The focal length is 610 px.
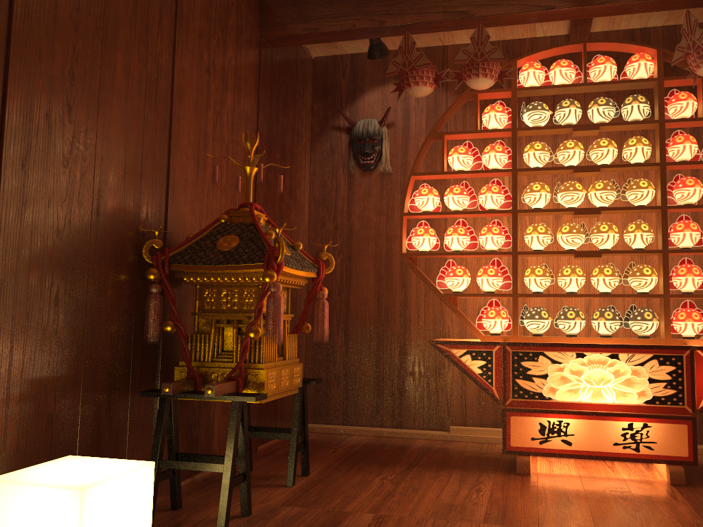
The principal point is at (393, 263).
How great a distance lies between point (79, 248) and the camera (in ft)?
6.69

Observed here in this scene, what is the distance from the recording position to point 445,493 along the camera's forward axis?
2.55 m

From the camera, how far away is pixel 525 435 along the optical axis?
295 centimetres

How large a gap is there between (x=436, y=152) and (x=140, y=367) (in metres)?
2.33

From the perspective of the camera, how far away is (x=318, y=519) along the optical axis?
2193mm

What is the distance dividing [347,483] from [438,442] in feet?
3.37

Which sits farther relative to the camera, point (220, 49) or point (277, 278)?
point (220, 49)

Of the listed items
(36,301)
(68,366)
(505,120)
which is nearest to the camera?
(36,301)

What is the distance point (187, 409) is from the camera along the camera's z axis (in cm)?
266

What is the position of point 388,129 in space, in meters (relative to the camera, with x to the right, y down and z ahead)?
(-0.04, -0.90, 4.05)

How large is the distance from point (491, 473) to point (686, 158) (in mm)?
1835

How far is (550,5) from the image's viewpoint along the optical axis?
3.05 meters

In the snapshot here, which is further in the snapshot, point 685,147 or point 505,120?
point 505,120

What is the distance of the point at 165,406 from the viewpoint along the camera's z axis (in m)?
2.20

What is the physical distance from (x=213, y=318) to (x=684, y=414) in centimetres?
214

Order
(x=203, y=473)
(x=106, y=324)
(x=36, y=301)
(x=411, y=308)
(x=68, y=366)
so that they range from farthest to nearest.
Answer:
1. (x=411, y=308)
2. (x=203, y=473)
3. (x=106, y=324)
4. (x=68, y=366)
5. (x=36, y=301)

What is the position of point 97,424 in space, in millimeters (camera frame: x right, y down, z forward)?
(-1032, 561, 2114)

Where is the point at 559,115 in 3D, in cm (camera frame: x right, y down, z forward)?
(87, -78, 319)

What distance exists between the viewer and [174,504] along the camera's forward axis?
2.27 m

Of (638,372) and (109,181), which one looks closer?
(109,181)

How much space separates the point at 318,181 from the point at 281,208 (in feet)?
1.73

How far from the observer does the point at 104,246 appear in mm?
2156

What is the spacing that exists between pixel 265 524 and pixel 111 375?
30.2 inches
